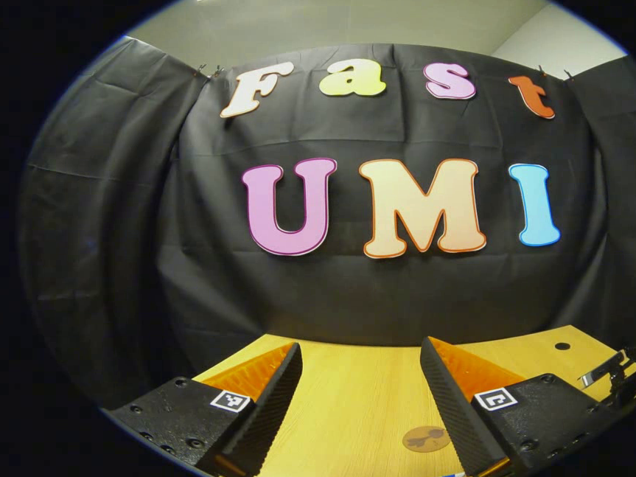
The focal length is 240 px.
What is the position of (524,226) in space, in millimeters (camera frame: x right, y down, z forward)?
(575, -41, 477)

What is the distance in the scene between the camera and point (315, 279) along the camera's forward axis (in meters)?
0.645

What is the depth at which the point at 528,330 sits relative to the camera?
464 mm

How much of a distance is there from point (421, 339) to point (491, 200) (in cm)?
49.6

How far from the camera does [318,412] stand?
33.5 cm

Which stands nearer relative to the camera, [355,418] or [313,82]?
[355,418]

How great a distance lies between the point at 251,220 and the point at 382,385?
604 millimetres

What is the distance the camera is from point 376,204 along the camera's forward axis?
0.596m

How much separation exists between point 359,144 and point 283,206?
0.293 m

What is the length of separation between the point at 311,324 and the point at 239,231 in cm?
38.0

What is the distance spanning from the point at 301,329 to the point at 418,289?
0.370m

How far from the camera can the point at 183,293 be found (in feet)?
2.560

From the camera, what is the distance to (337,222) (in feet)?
2.047

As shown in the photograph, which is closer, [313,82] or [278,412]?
[278,412]

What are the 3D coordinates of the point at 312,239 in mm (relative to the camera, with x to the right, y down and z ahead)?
(-17, 5, 641)

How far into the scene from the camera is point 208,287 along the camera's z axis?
746 millimetres

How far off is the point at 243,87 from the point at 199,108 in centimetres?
22.4

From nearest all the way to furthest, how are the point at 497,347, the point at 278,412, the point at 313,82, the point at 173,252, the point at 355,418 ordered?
the point at 278,412 < the point at 355,418 < the point at 497,347 < the point at 313,82 < the point at 173,252

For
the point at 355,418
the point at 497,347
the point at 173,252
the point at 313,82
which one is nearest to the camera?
the point at 355,418

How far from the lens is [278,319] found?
68.8 centimetres

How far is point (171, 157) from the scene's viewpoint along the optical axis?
2.688 ft

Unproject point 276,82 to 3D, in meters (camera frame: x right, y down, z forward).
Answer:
(-0.203, -0.704, 0.746)

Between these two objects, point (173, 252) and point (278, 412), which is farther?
point (173, 252)
